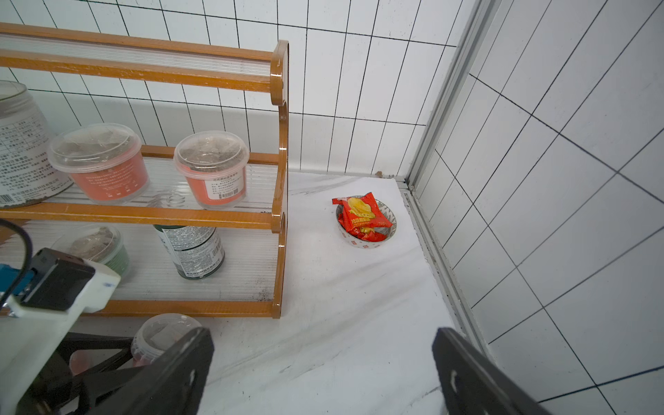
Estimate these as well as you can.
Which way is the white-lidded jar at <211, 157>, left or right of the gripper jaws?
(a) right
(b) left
(b)

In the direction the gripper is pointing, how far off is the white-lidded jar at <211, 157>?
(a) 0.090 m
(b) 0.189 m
(b)

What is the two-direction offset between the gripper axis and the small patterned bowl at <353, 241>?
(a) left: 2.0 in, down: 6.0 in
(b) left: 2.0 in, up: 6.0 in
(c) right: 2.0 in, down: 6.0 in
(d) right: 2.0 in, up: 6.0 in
(c)

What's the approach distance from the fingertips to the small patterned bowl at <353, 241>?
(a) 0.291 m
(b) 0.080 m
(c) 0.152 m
(a)

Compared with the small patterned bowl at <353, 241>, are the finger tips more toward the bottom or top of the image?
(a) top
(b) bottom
(b)

